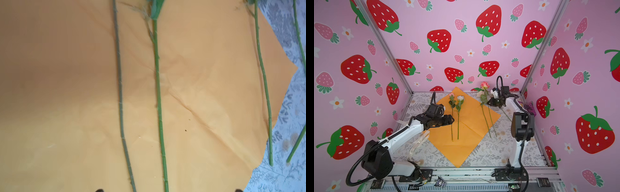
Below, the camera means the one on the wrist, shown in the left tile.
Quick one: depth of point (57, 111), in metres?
0.196 metres.
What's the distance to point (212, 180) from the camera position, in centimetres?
25.7 centimetres.
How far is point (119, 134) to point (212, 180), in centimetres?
18.0 centimetres.
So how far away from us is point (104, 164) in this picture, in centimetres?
20.6 centimetres.
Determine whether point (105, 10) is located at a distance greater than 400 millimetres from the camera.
No.
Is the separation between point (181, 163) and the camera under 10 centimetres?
No.
